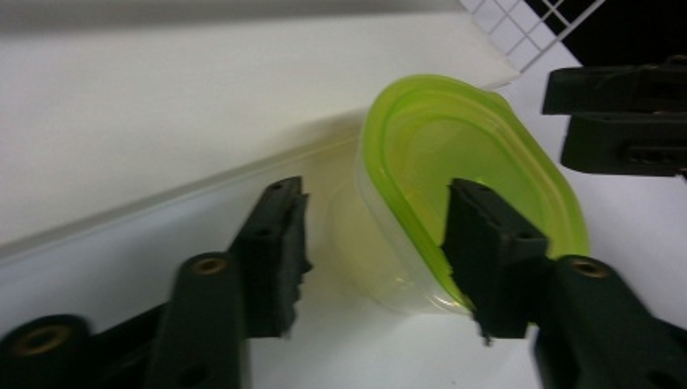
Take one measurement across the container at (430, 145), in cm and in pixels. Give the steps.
Real size ≈ 10.6 cm
Edge pixels: (333, 241), (538, 145)
Apparent size = sqrt((538 - 333)^2 + (241 - 145)^2) = 226 px
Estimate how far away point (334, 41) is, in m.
0.213
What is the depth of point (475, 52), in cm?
29.1
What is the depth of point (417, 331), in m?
0.162
